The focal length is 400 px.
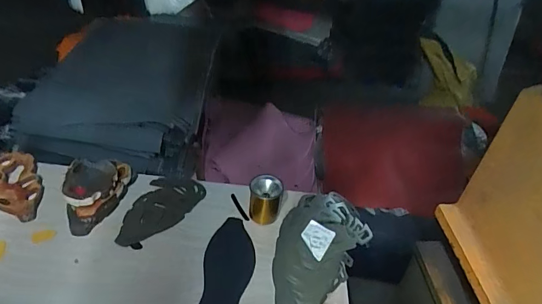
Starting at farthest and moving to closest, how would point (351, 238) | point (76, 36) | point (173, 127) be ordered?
point (76, 36)
point (173, 127)
point (351, 238)

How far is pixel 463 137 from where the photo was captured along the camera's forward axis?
1752 millimetres

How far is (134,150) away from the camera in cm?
157.8

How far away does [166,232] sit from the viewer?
87.8 centimetres

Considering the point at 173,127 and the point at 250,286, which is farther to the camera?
the point at 173,127

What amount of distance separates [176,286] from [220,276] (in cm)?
8.9

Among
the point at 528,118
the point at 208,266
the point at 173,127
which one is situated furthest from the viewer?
the point at 173,127

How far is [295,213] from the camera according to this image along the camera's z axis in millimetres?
804

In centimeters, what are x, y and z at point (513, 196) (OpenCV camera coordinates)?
(33.8, 6.2, 55.3)

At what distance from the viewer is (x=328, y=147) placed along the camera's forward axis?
6.341 ft

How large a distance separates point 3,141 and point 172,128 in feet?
3.166

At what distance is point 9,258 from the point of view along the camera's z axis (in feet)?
2.613

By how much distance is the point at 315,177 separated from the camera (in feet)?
6.272

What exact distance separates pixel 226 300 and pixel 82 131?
1.152 meters

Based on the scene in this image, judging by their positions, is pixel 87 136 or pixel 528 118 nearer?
pixel 528 118

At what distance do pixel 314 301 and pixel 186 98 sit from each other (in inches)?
40.14

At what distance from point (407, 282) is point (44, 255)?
0.792 metres

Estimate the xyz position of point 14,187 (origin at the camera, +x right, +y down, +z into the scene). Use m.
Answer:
(-0.591, 0.081, 0.914)

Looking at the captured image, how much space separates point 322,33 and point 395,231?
1.440 metres

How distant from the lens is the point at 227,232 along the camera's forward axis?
0.896 metres

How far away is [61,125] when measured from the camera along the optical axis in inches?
65.42

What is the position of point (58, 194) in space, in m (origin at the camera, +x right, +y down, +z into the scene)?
(-0.468, 0.093, 0.873)
